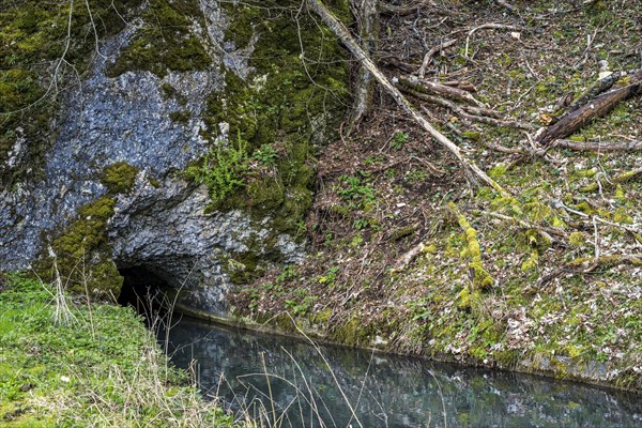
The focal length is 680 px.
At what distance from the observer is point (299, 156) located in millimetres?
11953

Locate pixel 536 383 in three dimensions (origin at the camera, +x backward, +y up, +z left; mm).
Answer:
(-7723, -1940, -2466)

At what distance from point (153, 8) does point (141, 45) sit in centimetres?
75

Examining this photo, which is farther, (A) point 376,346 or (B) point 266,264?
(B) point 266,264

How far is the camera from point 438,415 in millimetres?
7113

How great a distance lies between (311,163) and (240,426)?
6899mm

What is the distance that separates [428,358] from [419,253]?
6.01 ft

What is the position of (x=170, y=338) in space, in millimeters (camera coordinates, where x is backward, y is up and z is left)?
(-10727, -1981, 2389)

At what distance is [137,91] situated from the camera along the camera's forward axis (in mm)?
10953

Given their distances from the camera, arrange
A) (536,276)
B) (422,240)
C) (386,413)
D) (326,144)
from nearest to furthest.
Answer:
1. (386,413)
2. (536,276)
3. (422,240)
4. (326,144)

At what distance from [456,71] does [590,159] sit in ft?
13.1

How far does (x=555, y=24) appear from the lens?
14.1 m

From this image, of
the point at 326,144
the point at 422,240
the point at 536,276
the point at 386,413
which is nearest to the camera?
the point at 386,413

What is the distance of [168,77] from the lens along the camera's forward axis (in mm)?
11148

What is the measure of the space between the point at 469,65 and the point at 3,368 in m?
10.4

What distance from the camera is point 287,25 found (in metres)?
12.6

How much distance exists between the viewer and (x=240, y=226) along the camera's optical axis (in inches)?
443

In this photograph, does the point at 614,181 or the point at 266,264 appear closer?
the point at 614,181

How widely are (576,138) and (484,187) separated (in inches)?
66.1

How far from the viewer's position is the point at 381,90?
12969 millimetres

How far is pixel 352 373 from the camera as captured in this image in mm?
8680

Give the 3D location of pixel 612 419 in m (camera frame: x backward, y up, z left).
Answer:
(-6.72, -2.05, -2.90)

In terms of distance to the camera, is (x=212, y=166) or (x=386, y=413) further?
(x=212, y=166)
